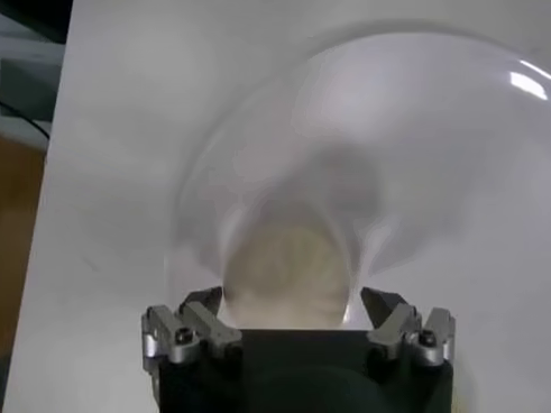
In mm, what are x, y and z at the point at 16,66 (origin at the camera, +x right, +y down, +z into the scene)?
(-551, -297, 775)

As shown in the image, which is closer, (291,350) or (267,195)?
(291,350)

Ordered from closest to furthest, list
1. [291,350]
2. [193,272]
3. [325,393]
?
[325,393] → [291,350] → [193,272]

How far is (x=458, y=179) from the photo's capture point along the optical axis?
0.814ft

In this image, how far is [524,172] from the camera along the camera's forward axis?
0.245 metres

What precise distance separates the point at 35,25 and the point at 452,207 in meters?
0.804

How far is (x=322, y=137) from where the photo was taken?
0.245m

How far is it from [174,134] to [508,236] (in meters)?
0.242

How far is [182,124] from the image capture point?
0.261 m

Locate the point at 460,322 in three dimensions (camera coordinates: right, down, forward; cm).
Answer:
(12.7, 7.9, 24.9)

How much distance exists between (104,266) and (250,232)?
10.9 cm

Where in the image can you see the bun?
(286, 281)

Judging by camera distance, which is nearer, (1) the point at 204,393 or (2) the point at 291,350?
(1) the point at 204,393

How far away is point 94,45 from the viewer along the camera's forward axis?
10.42 inches

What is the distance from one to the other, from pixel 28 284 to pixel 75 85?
5.76 inches

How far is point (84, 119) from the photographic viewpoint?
0.263 m

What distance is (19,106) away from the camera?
0.779 metres

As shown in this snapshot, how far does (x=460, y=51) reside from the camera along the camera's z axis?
0.771ft
